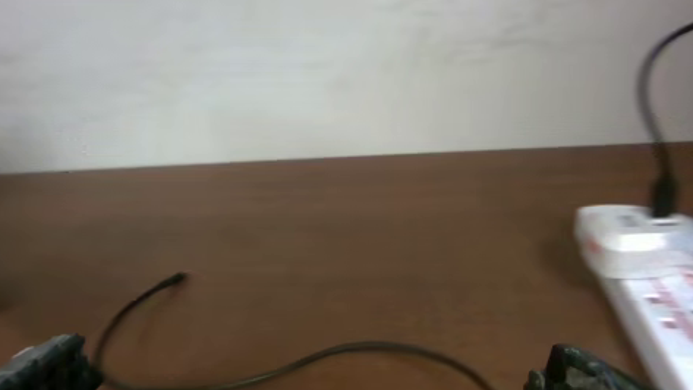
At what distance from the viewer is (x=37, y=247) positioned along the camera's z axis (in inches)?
19.86

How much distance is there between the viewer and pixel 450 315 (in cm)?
35.9

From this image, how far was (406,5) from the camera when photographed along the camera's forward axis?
548 millimetres

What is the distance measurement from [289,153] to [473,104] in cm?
24.7

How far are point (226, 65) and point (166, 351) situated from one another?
0.377 meters

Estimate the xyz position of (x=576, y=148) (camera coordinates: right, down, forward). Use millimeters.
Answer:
(282, -57, 598)

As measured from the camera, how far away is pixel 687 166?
1.740 ft

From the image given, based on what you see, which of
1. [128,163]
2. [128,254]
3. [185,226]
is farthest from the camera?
[128,163]

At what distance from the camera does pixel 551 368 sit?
0.311 ft

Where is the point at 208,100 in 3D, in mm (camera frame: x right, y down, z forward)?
(-184, -126, 622)

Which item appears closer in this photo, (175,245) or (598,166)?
(175,245)

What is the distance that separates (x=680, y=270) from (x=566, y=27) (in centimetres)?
32.0

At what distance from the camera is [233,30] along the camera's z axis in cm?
57.7

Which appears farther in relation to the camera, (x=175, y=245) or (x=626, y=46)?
(x=626, y=46)

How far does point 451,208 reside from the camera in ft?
1.625

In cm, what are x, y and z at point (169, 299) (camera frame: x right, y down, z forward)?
(-15.4, 9.1, 40.4)

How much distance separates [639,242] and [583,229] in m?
0.047

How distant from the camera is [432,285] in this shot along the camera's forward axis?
0.391 m

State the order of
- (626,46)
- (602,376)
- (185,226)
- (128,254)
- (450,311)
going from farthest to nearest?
(626,46)
(185,226)
(128,254)
(450,311)
(602,376)

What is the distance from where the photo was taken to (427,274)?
40.4cm

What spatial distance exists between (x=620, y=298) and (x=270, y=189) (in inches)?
14.72

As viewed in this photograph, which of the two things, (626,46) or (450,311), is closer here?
(450,311)

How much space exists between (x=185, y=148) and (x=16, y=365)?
2.024 feet
